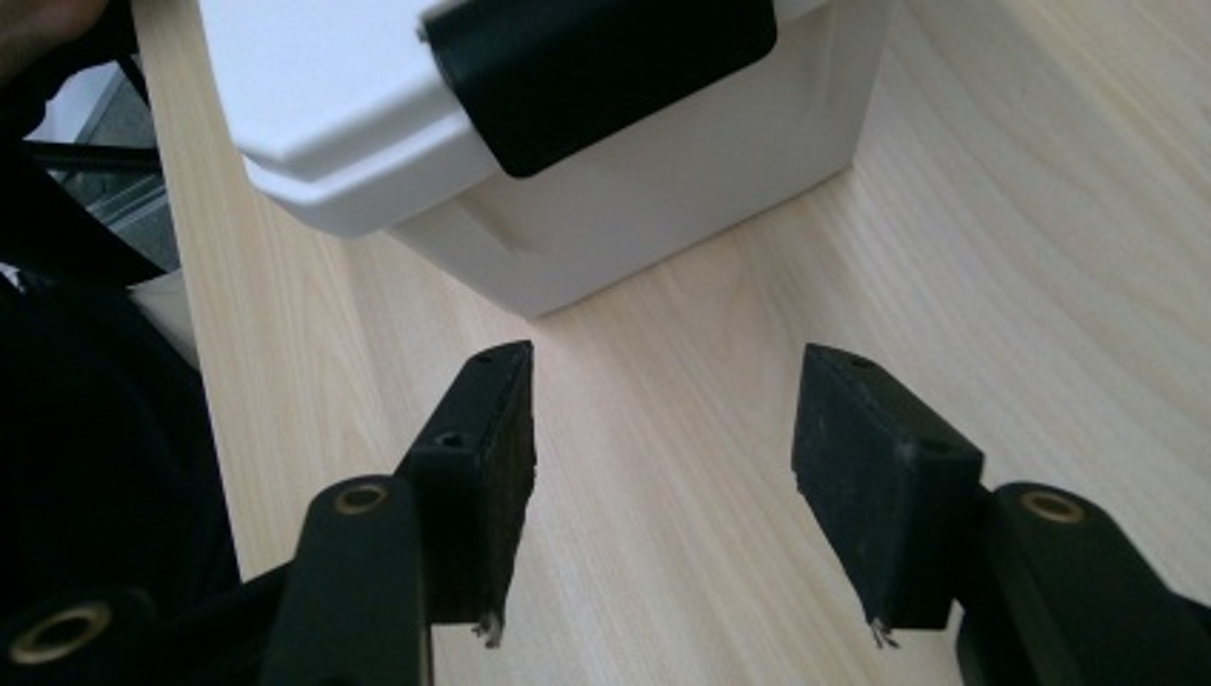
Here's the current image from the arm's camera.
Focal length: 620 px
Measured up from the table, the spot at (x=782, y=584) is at 0.0 centimeters.
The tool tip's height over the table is 13.1 centimeters.
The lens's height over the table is 23.9 centimeters.
